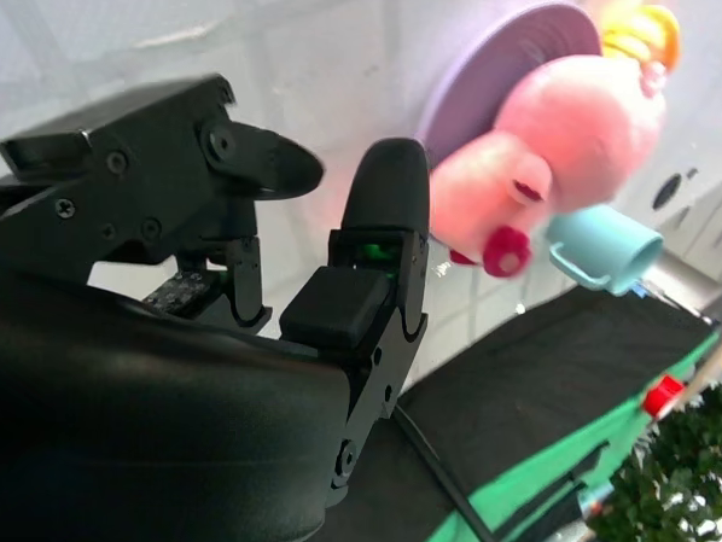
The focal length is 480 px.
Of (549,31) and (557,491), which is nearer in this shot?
(549,31)

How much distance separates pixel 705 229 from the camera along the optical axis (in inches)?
66.52

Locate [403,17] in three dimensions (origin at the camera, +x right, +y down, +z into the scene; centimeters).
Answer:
(2.6, -15.4, 28.7)

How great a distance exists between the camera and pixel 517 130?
12.91 inches

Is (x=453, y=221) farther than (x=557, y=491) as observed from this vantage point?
No

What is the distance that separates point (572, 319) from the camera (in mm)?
1049

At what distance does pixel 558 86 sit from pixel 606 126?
4.1 centimetres

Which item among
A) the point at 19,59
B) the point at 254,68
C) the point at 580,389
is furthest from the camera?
the point at 580,389

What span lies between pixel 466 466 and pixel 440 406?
11.4 cm

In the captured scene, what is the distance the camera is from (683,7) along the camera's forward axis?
44.7 cm

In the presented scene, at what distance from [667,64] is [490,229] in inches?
8.86

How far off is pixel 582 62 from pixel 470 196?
0.115 metres

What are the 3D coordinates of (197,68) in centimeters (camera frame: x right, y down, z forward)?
(-8.1, -10.0, 23.2)

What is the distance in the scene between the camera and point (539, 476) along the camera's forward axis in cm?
93.7

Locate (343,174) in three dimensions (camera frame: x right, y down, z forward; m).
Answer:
(-0.012, -0.067, 0.329)

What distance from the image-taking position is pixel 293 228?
33.0cm

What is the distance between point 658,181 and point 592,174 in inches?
16.37

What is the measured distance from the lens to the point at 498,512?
0.920 m

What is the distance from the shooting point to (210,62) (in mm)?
235

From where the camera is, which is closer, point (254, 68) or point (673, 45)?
point (254, 68)

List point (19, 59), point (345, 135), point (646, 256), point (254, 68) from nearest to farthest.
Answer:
point (19, 59), point (254, 68), point (345, 135), point (646, 256)

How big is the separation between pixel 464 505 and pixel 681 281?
1.477m

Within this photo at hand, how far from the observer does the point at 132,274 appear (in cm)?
26.3
